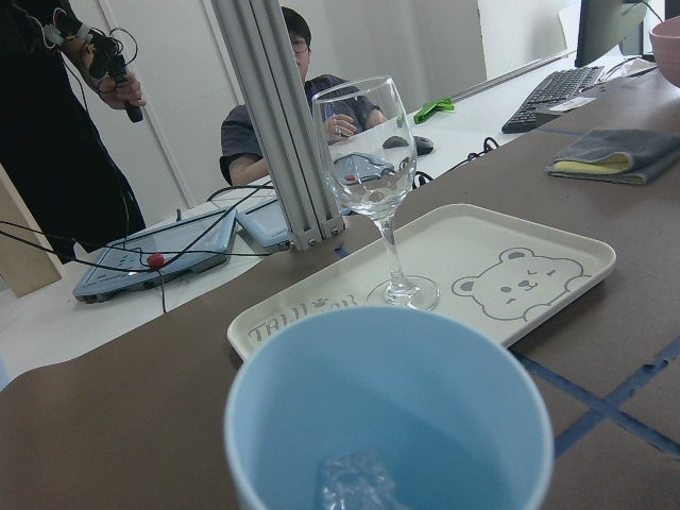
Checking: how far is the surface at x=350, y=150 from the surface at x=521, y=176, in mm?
345 mm
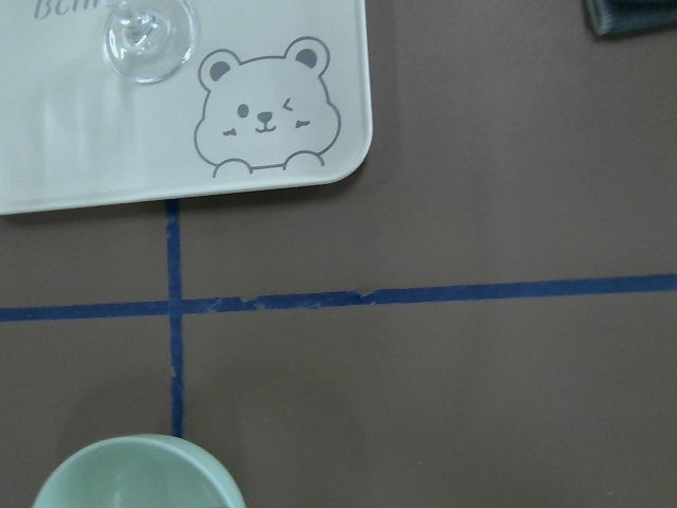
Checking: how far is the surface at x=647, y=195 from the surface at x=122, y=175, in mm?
349 mm
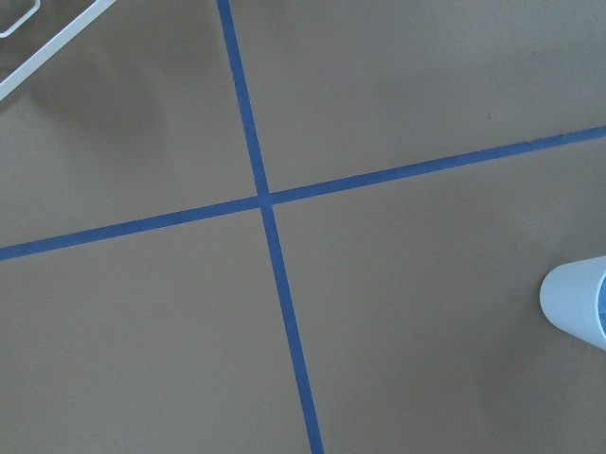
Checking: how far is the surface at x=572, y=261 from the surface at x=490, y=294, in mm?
79 mm
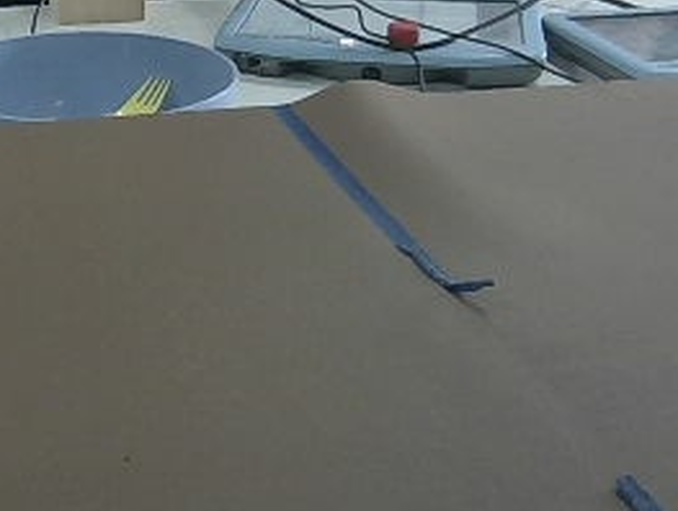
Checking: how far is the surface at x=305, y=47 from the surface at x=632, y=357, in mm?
663 mm
